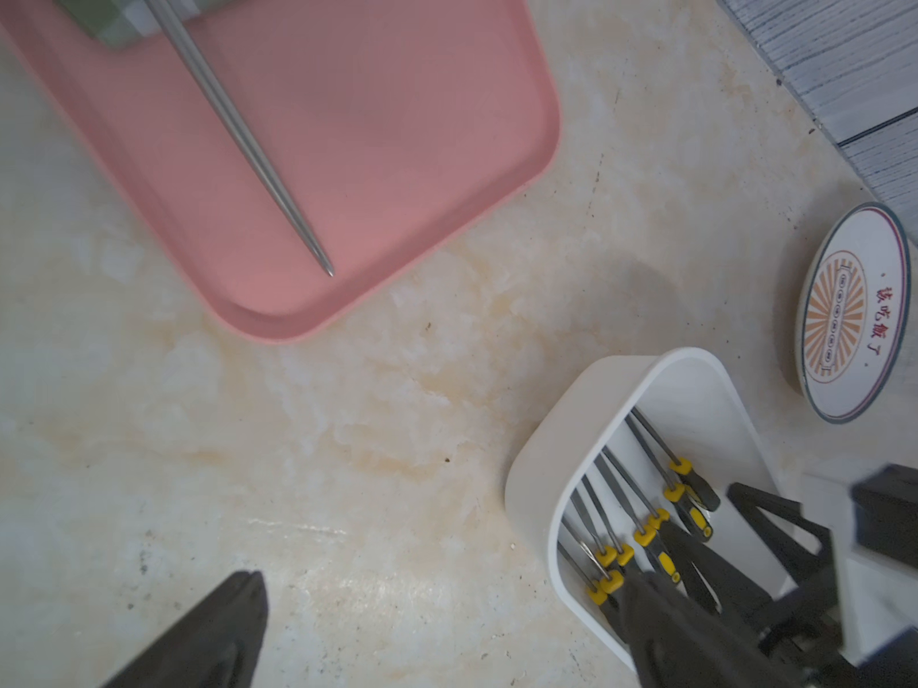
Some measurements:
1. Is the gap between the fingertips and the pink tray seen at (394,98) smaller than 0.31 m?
Yep.
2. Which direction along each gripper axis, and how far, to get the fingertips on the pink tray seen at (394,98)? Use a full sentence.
The gripper should go 0.017 m to the left, 0.110 m up and 0.173 m forward.
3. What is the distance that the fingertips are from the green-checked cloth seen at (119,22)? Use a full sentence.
From the end effector fingertips to the green-checked cloth seen at (119,22) it is 0.219 m.
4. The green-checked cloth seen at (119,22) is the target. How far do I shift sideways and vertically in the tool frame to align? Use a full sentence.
The gripper should go 0.121 m to the left and 0.130 m up.
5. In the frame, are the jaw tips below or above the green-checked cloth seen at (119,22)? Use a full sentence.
The jaw tips appear below the green-checked cloth seen at (119,22) in the frame.
